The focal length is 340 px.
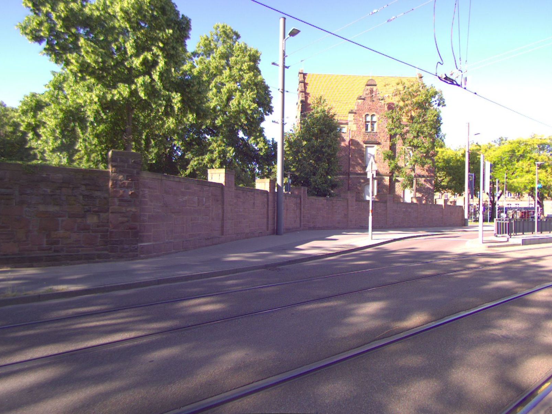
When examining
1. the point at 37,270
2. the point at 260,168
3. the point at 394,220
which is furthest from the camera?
the point at 260,168

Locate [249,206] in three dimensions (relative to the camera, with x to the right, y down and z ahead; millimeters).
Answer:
(-1166, -43, 15208)

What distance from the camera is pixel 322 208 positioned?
22719mm

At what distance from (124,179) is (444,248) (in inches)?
455

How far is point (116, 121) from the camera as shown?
58.8 ft

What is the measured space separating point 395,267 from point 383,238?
7.97 m

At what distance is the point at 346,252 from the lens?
11.9 meters

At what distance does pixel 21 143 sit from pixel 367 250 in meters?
69.1

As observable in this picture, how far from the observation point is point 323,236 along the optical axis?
16407 millimetres

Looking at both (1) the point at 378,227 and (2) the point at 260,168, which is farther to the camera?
(2) the point at 260,168

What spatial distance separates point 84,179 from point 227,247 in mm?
4579

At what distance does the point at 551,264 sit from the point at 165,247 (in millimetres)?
11303

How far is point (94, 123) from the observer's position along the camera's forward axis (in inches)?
722

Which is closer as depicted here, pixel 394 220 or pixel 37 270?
pixel 37 270

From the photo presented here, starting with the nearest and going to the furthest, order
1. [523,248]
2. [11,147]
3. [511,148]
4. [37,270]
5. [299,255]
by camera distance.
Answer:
[37,270] → [299,255] → [523,248] → [511,148] → [11,147]

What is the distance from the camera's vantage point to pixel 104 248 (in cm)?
879

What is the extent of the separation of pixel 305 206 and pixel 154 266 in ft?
47.7

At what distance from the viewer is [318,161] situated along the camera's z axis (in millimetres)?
25928

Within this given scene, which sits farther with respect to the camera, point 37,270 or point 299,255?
point 299,255

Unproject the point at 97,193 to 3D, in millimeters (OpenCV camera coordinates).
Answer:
(-4551, -342, 8765)

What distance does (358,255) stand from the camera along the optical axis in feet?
36.3

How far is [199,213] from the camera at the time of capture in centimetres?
1173

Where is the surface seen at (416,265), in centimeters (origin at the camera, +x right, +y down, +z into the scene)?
(390, 157, 936)
